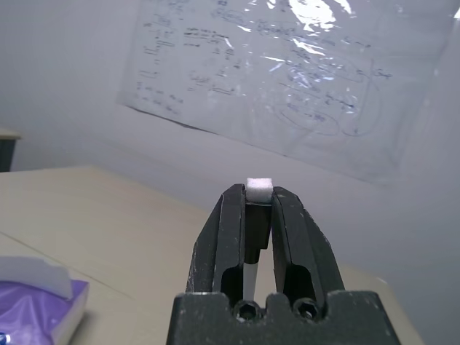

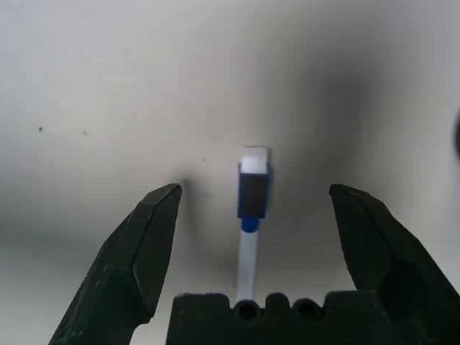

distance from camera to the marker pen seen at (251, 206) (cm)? 13.1
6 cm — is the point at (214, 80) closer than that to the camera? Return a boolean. False
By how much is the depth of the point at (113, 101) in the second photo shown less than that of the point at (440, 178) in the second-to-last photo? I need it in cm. 111.4
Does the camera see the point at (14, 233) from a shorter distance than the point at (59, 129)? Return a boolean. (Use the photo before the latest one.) True
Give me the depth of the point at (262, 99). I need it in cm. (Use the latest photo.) 10.7
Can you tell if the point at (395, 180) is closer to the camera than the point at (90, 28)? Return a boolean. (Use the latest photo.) False
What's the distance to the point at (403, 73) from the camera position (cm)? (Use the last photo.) 10.0
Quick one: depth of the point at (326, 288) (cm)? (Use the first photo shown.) 7.3
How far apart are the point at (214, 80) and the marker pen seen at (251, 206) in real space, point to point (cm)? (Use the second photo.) 5.8
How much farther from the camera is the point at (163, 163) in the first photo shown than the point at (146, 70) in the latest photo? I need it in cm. 143.2
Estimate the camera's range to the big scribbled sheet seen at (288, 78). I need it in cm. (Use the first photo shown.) 132.3
